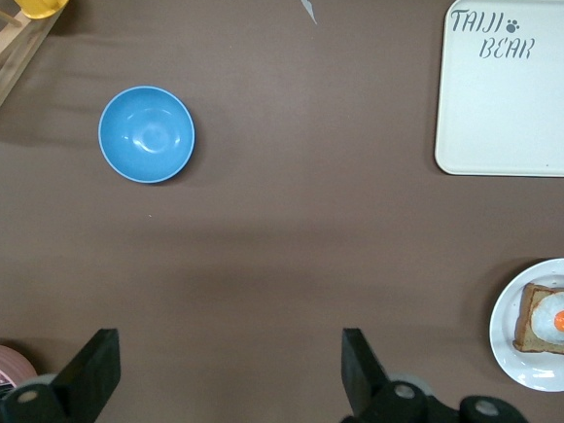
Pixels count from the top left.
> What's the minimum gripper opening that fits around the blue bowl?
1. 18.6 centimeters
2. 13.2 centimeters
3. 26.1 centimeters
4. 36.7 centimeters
2.
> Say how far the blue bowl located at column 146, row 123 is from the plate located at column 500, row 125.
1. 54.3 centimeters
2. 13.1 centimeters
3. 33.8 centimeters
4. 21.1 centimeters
1.
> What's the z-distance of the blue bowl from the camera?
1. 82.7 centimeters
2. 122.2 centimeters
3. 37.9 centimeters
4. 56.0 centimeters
4.
